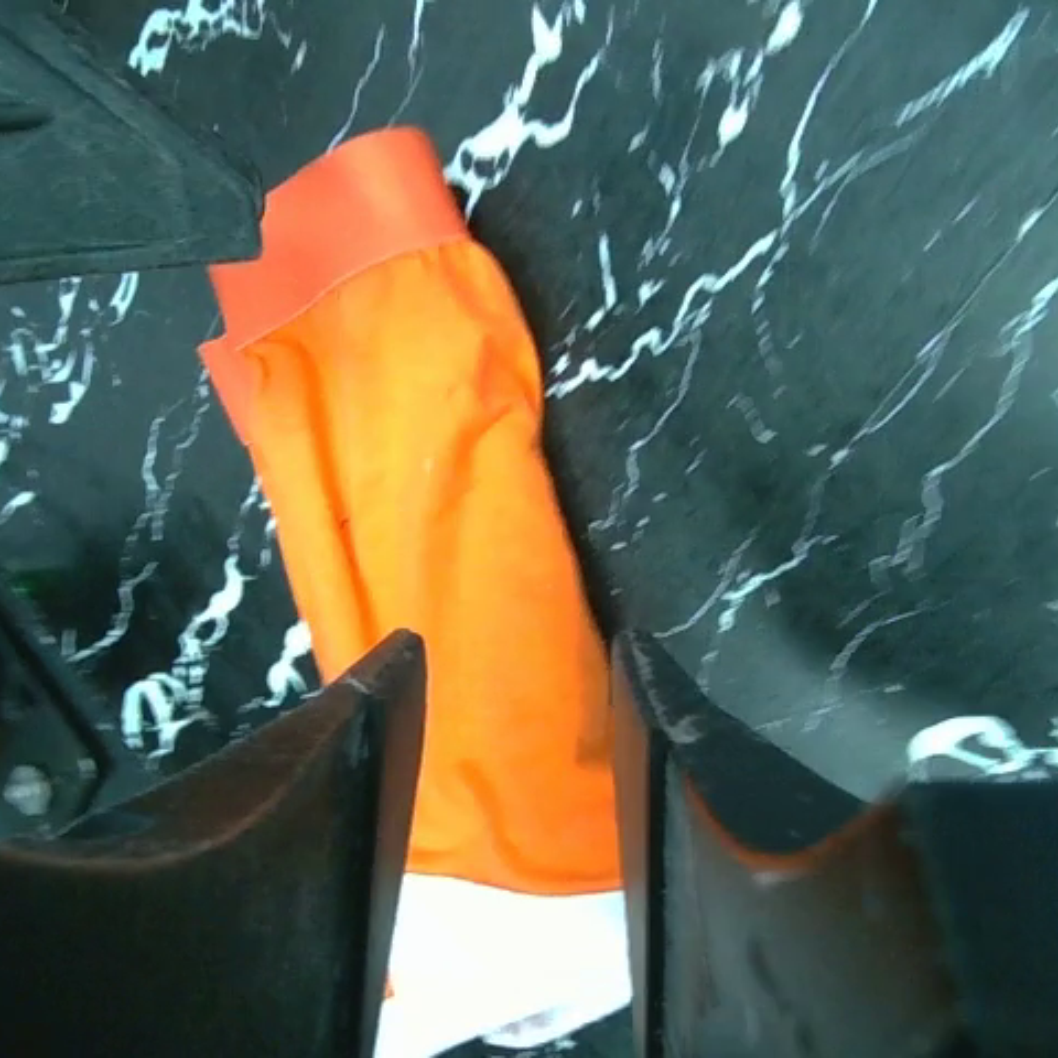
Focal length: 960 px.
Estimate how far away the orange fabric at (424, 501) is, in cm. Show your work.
Physical size ≈ 19.6 cm
Endpoints: (301, 173), (572, 893)
Size in pixels = √((572 − 301)² + (893 − 173)²) = 769 px
Depth = focal length × physical size ÷ size in pixels = 960 × 19.6 ÷ 769 = 24.5 cm
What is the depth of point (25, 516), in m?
0.37
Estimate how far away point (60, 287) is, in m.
0.35
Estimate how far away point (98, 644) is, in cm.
35.3
